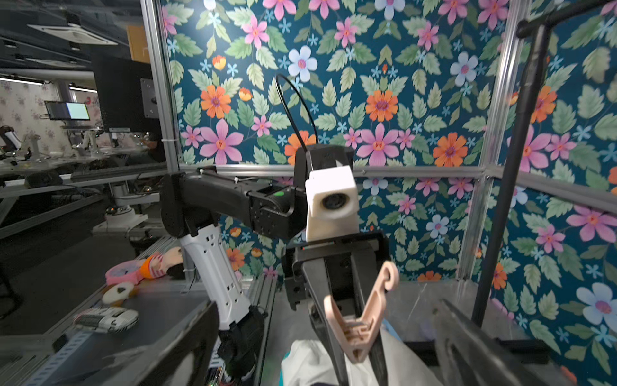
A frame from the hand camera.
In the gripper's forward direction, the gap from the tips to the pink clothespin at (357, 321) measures 2 cm.
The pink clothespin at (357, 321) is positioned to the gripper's right.
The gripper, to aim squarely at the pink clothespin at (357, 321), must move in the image down.
